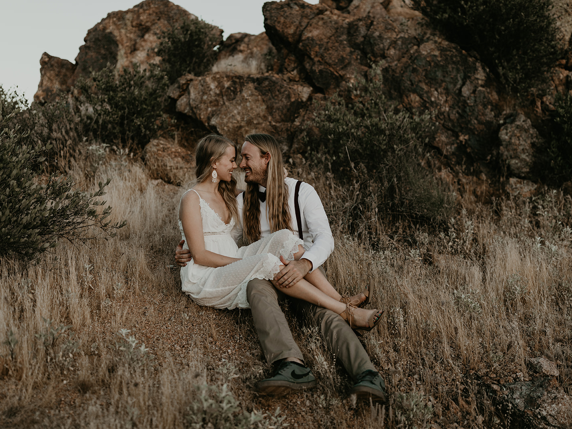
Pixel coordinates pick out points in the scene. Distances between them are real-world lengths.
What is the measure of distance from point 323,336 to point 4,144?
3.28 metres

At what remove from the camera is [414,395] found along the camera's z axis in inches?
95.2

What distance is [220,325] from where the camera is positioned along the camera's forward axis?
3.33 metres

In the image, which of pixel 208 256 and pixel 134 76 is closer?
pixel 208 256

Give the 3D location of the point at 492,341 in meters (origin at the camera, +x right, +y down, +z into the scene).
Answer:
(1.61, 0.99, 3.02)

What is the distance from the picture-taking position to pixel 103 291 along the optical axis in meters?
3.46

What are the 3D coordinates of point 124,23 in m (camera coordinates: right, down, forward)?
(-4.64, -5.50, 11.37)

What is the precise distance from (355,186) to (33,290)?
4.03 m

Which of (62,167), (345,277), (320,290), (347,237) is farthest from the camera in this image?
(62,167)

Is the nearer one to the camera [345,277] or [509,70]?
[345,277]

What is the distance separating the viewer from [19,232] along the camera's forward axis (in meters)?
3.35

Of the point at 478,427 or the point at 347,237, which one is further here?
the point at 347,237

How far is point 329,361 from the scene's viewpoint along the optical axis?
282 centimetres

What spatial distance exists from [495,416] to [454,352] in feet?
1.76

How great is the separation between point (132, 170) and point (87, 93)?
230cm

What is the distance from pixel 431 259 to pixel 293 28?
5.71 metres

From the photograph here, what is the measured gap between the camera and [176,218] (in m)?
5.46

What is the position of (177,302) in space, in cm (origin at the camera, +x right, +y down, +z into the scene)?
(-98, 80, 357)

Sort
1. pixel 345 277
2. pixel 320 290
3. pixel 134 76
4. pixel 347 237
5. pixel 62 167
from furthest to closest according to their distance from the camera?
1. pixel 134 76
2. pixel 62 167
3. pixel 347 237
4. pixel 345 277
5. pixel 320 290

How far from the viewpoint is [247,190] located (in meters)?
3.93

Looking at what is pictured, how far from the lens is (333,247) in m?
3.47

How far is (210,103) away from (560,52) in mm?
6249

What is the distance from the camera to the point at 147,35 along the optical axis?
1123cm
